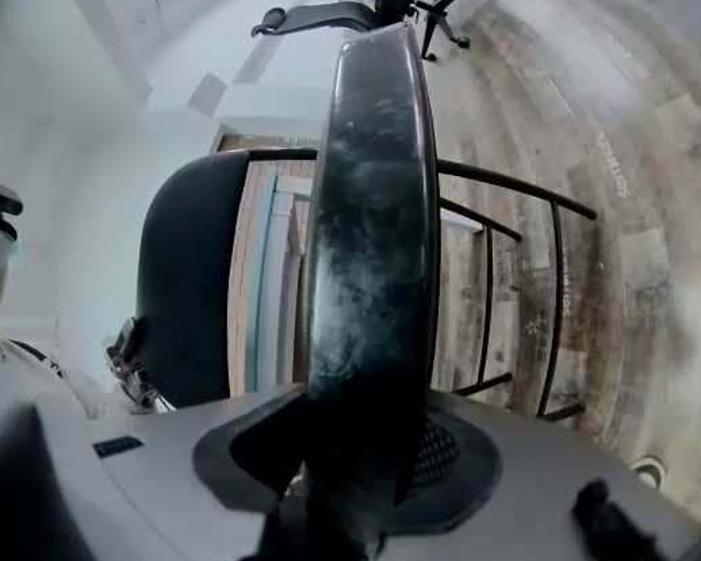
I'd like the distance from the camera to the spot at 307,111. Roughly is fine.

1.26 metres

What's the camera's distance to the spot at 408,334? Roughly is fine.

0.07 metres

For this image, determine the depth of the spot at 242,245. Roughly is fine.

1.26 metres

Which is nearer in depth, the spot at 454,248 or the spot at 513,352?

the spot at 513,352

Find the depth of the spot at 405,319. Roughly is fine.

0.07 metres

